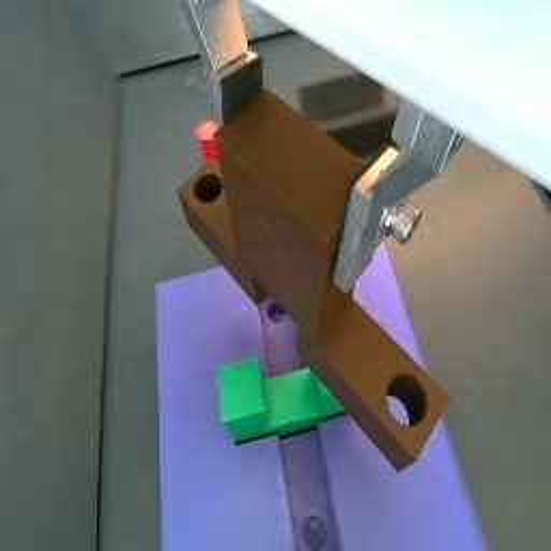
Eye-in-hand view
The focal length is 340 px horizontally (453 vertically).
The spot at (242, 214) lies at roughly 0.174 metres from the camera.
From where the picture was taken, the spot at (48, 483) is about 0.289 metres away.
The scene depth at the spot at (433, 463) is 0.258 metres.
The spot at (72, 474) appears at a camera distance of 0.304 metres.
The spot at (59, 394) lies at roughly 0.319 metres from the camera.
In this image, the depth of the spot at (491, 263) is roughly 0.376 metres.
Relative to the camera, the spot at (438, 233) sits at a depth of 0.397 metres.
